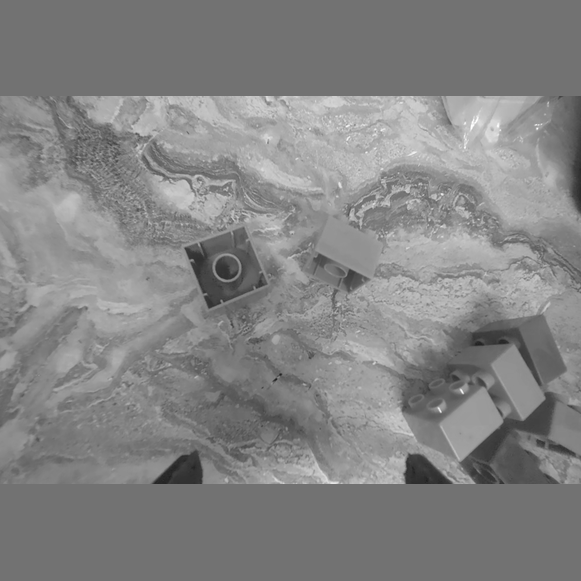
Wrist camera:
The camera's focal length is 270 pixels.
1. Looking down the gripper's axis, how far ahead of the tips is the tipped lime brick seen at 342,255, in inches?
2.6in
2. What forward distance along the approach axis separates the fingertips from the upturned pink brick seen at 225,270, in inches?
2.5in
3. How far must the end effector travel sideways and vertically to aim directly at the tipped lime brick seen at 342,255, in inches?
0.8in to the right / 2.2in up
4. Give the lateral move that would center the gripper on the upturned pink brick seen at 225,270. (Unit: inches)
1.5in to the left
